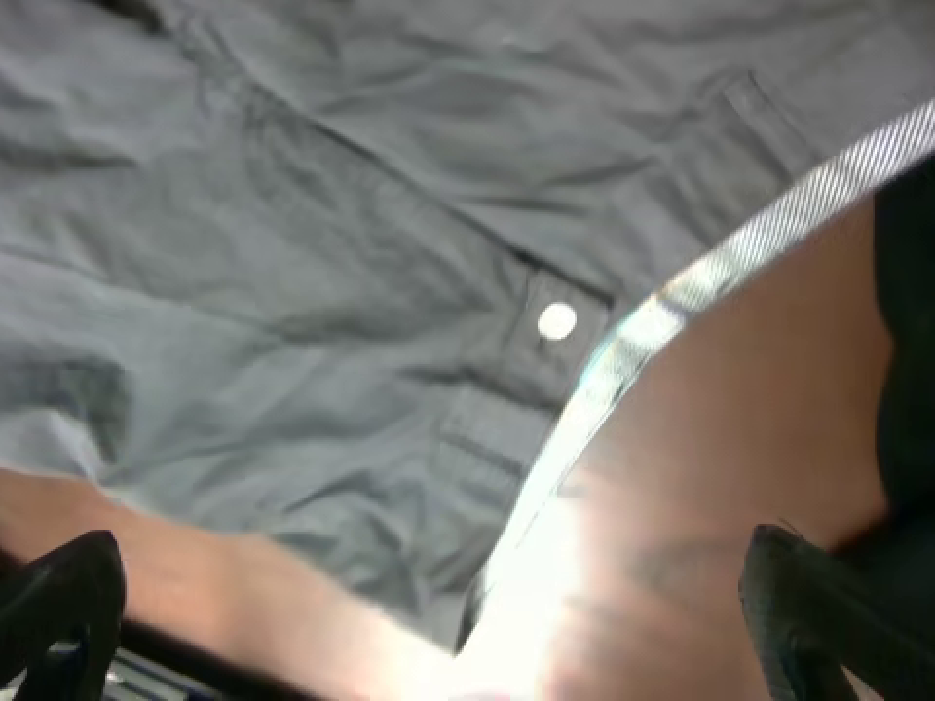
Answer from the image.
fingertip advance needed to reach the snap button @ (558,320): 216 millimetres
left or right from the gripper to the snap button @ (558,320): right
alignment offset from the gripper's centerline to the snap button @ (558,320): 63 millimetres to the right; 45 millimetres down
